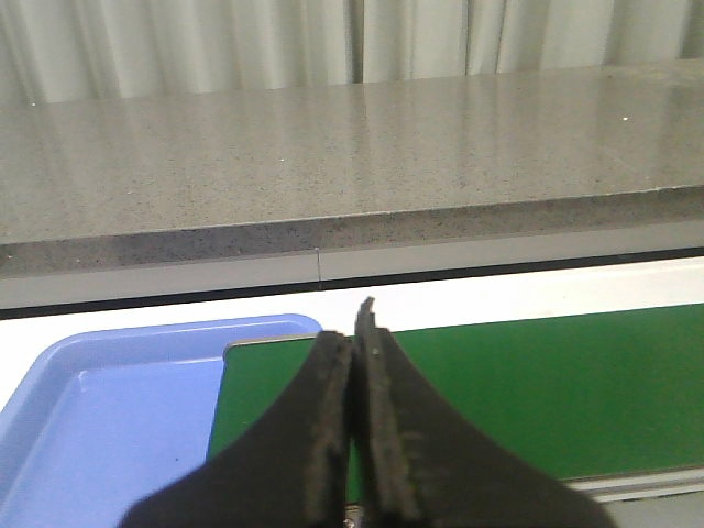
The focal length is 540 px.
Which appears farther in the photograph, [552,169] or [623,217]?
[552,169]

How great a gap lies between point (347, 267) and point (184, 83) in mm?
736

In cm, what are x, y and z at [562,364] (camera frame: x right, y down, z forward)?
(15.2, 9.1, 39.4)

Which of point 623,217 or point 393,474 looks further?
point 623,217

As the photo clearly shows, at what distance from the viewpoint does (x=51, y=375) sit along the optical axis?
482 millimetres

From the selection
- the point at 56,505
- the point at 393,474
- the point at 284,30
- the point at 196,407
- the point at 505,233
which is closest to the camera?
the point at 393,474

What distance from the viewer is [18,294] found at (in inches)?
23.46

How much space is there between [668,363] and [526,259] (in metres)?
0.253

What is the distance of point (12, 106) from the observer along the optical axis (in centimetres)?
115.3

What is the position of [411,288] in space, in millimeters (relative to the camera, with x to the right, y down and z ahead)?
(68, 57, 619)

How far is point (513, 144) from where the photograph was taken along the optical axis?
0.743 meters

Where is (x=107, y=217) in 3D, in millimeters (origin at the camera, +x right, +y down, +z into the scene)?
(-273, -25, 604)

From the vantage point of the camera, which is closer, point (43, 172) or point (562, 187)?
point (562, 187)

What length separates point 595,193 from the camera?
58.9 centimetres

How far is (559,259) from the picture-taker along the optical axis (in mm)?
634

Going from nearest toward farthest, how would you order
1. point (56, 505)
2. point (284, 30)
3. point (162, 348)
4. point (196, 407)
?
point (56, 505) < point (196, 407) < point (162, 348) < point (284, 30)

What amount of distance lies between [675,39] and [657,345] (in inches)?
40.07

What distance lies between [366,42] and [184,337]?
0.797 metres

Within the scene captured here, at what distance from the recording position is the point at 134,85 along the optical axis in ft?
3.734

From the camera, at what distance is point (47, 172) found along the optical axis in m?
0.749

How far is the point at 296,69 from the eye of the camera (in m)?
1.151

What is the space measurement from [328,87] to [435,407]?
111.2cm

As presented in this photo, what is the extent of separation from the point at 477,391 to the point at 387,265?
25.7cm
